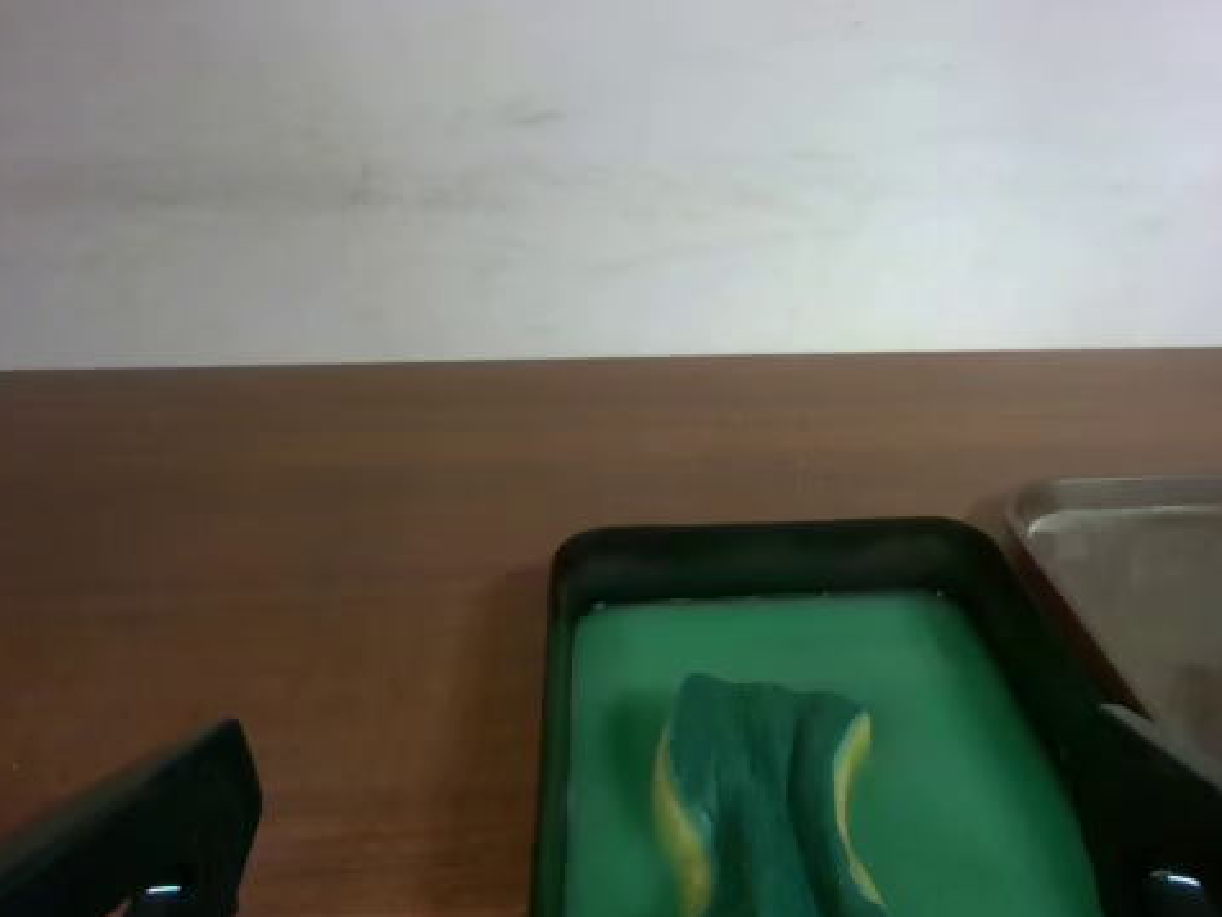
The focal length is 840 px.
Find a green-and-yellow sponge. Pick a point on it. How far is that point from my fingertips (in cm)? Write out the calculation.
Where the fingertips would meet: at (663, 760), depth ≈ 9.5 cm
Green-and-yellow sponge: at (763, 746), depth ≈ 26.9 cm
Forward = object depth - fingertip depth = 26.9 - 9.5 = 17.4 cm
Right of the fingertips ≈ 3.1 cm
Down from the fingertips ≈ 5.7 cm
Distance = √(forward² + right² + down²) = √(17.4² + 3.1² + 5.7²) = 18.6 cm
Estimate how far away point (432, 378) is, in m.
0.59
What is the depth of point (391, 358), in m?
0.61
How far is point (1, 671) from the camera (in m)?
0.34
